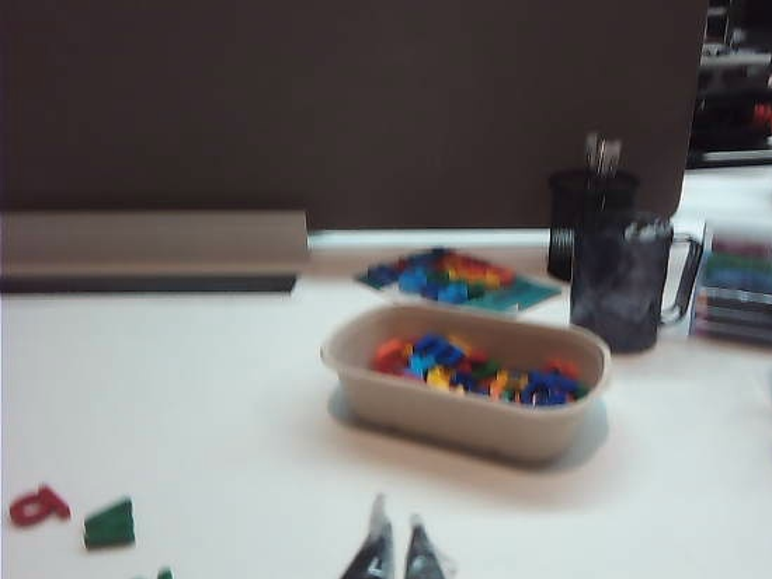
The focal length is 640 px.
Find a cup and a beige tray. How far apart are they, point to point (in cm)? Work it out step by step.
Cup: pixel (622, 247), depth ≈ 48.2 cm
Beige tray: pixel (475, 422), depth ≈ 37.9 cm
Gap in the image plane ≈ 15.9 cm
Depth gap = 48.2 - 37.9 = 10.3 cm
Straight-line distance = √(gap in the image plane² + depth gap²) = √(15.9² + 10.3²) = 18.9 cm
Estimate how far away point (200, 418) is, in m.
0.44
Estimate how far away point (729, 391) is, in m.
0.47
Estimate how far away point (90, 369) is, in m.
0.50
